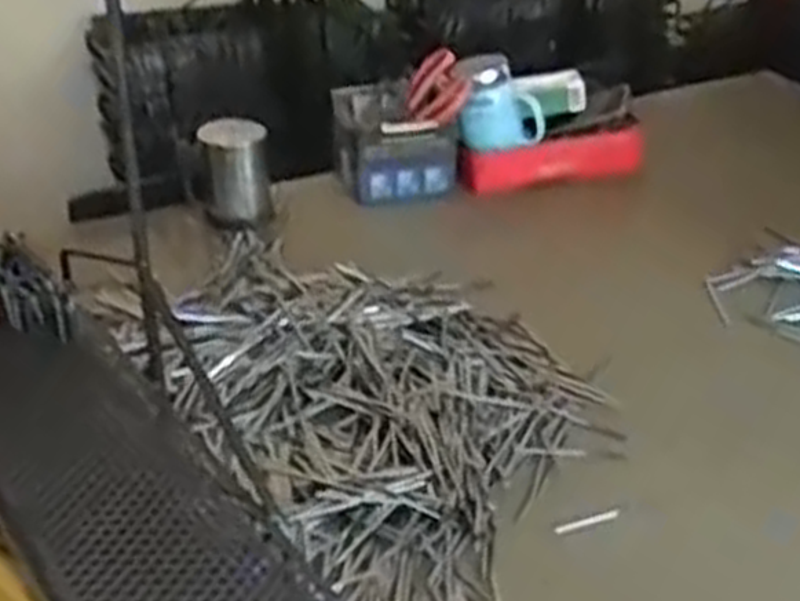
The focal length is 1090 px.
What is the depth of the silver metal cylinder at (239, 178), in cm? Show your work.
Opposite edges: (229, 117), (236, 228)
Real span ~ 13.8 cm
Span in pixels = sqrt((236 - 229)**2 + (228 - 117)**2) = 111 px
Distance = focal length * real span / span in pixels = 1090 * 13.8 / 111 = 135.5 cm
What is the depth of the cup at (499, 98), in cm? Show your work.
Opposite edges: (500, 54), (500, 150)
Real span ~ 12.8 cm
Span in pixels = 150 - 54 = 96 px
Distance = focal length * real span / span in pixels = 1090 * 12.8 / 96 = 145.3 cm
